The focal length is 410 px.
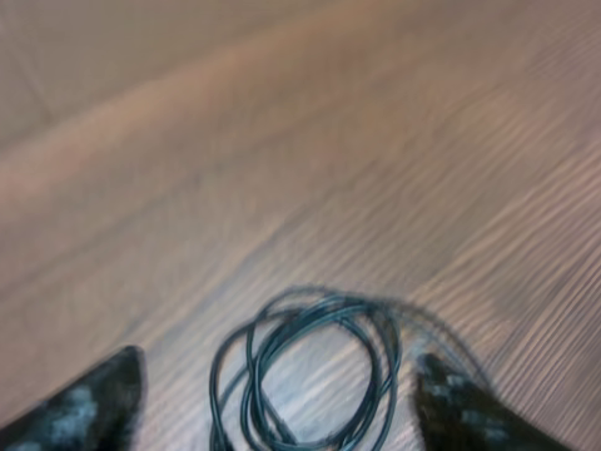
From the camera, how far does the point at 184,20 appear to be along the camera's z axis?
17.80 inches

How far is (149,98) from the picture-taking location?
451 millimetres

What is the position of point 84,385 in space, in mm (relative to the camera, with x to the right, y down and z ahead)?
(-38, 28, 70)

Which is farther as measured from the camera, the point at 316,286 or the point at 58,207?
the point at 58,207

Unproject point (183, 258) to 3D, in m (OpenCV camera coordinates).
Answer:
(-0.101, 0.028, 0.346)

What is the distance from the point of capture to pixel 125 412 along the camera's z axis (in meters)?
0.083

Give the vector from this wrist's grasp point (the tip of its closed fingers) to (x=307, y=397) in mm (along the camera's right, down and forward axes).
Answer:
(9, 90, 196)

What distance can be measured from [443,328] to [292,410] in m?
0.134

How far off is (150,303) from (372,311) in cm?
17.8

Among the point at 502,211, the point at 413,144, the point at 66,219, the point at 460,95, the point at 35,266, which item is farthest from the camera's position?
the point at 460,95

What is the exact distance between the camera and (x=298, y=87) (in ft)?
1.539

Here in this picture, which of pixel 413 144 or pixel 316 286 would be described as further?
pixel 413 144

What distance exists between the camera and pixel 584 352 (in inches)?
12.50

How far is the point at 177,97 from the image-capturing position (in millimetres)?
454

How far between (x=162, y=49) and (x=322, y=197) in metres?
0.260

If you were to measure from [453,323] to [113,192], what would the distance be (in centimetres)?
32.4

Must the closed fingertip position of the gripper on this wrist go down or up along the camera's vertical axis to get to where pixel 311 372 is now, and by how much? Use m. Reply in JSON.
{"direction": "down", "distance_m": 0.075}

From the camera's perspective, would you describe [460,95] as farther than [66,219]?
Yes

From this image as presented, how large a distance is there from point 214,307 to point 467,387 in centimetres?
27.1

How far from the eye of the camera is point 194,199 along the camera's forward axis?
380 millimetres

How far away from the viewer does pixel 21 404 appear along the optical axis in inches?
11.00

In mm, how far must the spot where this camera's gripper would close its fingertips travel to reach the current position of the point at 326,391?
218

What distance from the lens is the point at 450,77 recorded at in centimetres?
49.0

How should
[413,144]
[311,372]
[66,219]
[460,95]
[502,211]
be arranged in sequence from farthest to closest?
[460,95]
[413,144]
[502,211]
[66,219]
[311,372]

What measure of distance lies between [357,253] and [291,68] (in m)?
0.257

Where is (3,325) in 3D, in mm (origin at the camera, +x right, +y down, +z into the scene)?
(-234, 78, 308)

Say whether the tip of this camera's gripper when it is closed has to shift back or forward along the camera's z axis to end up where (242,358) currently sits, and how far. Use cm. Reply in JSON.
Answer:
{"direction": "forward", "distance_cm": 20.9}
